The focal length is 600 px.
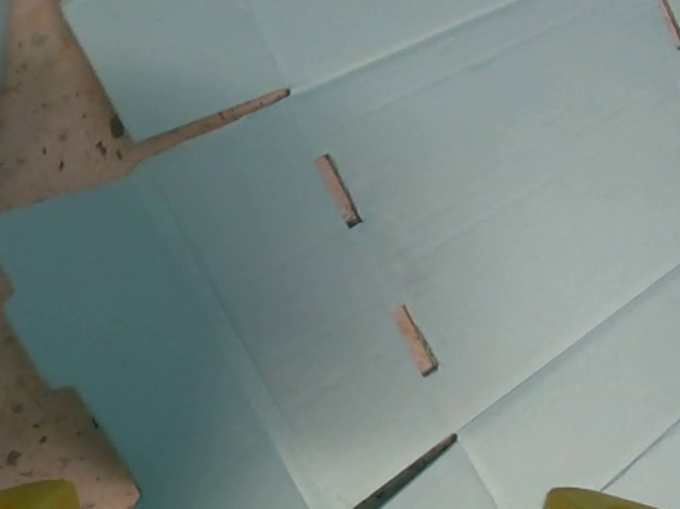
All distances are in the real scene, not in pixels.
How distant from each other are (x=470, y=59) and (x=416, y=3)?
0.074 ft

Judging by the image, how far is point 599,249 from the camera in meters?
0.194

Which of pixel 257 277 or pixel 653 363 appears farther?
pixel 653 363

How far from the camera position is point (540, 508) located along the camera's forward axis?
172mm

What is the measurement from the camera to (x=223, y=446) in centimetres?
13.9

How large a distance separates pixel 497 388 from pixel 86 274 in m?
0.115

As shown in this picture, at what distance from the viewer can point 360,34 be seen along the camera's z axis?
170 mm

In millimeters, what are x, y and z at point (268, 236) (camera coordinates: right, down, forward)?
(-18, -4, 151)

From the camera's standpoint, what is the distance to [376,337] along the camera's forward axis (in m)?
0.159

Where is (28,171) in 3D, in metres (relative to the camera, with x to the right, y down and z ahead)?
(-0.070, -0.019, 0.130)

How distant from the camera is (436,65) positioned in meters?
0.179

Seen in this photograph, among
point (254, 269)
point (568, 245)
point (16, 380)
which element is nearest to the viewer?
point (16, 380)

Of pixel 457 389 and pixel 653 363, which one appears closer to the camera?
pixel 457 389

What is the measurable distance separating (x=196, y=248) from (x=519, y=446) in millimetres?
107

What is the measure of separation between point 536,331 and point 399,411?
0.051 m

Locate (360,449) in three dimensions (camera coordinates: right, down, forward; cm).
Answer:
(0.5, 5.1, 15.3)

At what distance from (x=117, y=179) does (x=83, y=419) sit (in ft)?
0.182

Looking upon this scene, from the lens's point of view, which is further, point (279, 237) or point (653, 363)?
point (653, 363)

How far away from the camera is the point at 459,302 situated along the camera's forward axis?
171 mm

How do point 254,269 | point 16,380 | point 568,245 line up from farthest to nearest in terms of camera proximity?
point 568,245, point 254,269, point 16,380

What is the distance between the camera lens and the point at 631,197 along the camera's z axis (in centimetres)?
20.3

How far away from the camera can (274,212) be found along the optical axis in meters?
0.152

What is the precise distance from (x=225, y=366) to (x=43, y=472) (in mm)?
46
